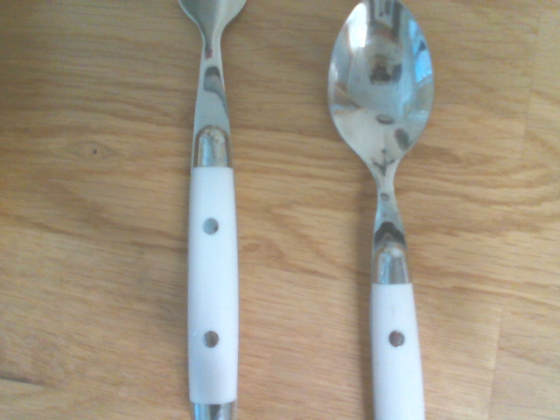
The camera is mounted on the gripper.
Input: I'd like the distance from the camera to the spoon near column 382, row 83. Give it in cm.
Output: 16.7cm
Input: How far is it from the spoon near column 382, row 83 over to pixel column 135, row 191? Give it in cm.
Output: 8.9cm
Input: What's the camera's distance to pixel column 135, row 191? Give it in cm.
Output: 18.2cm
